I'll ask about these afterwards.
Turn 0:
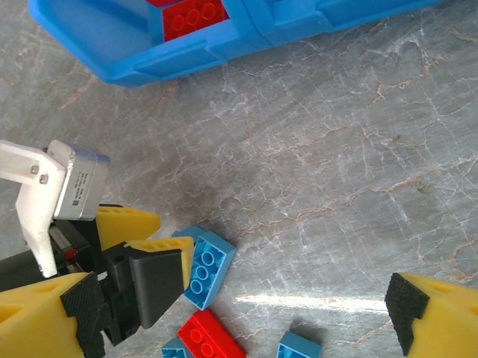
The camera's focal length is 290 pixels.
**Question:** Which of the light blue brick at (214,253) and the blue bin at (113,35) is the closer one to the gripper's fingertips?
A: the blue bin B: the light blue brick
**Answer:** B

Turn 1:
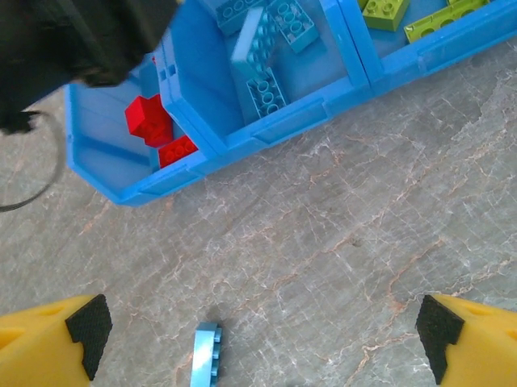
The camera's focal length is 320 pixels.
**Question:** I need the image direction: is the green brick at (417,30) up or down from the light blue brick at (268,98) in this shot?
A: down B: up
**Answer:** B

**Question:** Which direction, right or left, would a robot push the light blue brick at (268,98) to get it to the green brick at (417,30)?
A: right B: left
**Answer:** A

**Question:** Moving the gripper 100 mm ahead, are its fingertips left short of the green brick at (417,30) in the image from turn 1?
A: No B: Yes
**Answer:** B

